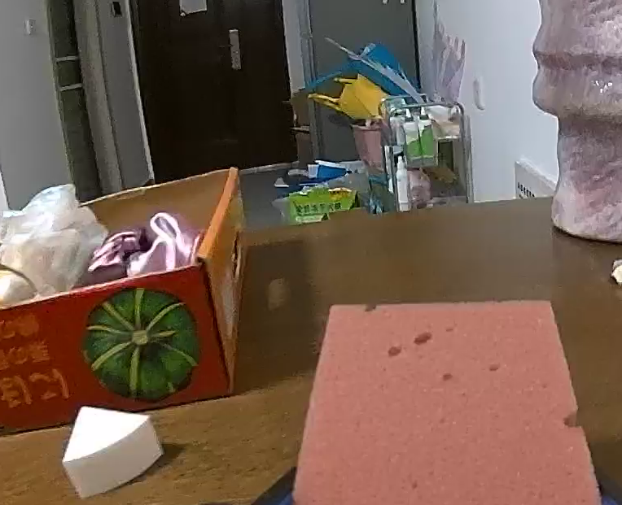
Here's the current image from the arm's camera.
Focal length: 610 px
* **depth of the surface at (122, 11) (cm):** 440.1
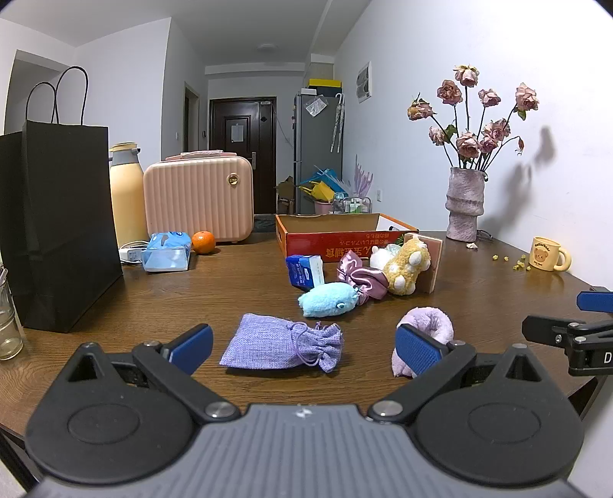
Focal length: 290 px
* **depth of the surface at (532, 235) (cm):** 73.5
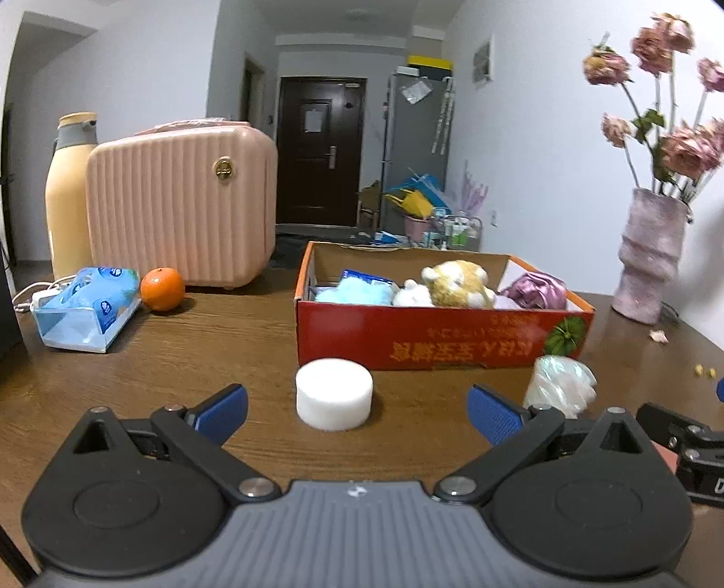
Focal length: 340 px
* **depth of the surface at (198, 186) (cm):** 41.3
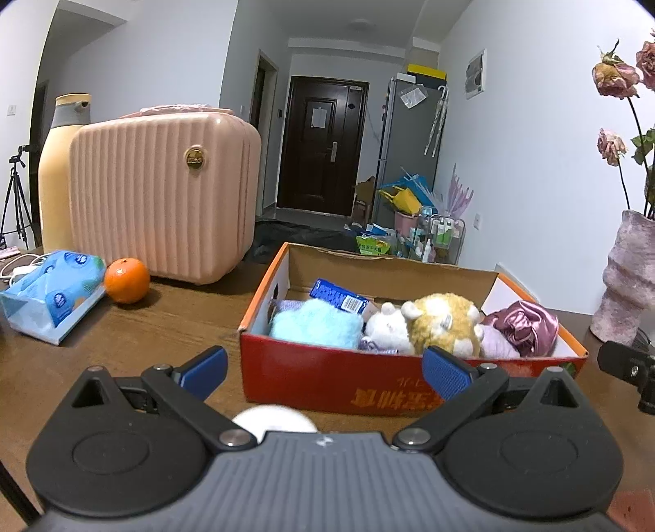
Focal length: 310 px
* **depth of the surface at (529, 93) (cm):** 101.9
